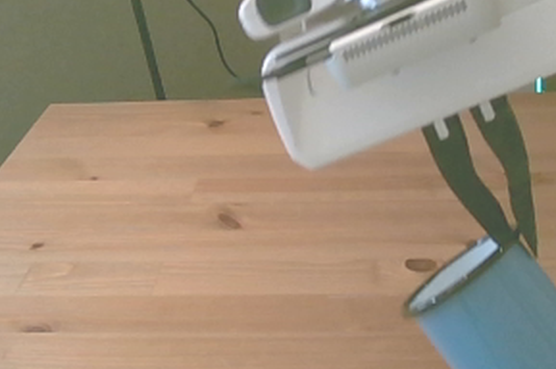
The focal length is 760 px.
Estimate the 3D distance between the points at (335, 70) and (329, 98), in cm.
1.6
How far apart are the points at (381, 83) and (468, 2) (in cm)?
6.3
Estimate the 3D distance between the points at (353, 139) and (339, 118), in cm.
1.4
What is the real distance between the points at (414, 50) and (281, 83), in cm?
7.5
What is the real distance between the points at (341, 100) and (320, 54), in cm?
2.8
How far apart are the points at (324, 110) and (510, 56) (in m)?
0.11
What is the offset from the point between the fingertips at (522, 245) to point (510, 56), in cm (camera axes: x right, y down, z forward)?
-1.5, -10.5, -5.1
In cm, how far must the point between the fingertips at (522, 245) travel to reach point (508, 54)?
11.9
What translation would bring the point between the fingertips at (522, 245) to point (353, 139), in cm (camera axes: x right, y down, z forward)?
-9.9, -6.2, -2.4
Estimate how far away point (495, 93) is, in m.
0.41
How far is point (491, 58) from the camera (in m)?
0.40
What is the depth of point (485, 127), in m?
0.42
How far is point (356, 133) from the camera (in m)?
0.42
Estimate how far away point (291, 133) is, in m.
0.43
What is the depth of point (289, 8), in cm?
39.5
